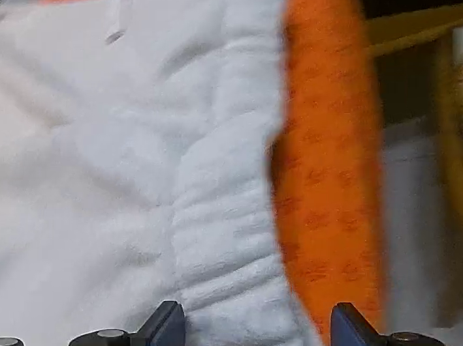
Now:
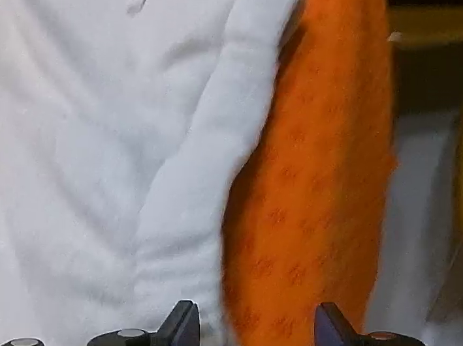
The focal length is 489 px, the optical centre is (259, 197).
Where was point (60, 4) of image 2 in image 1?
[32, 50]
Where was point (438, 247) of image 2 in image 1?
[431, 251]
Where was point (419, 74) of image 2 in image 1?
[379, 87]
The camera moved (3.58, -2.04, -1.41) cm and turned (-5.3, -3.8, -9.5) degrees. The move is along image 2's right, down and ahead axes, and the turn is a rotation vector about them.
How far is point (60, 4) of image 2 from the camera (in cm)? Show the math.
Match in image 1: (32, 50)
Lens distortion: too large to triangulate
Estimated depth ≈ 42.6 cm
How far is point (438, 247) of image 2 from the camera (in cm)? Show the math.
Match in image 1: (431, 251)
Lens distortion: too large to triangulate
Estimated depth ≈ 108.3 cm
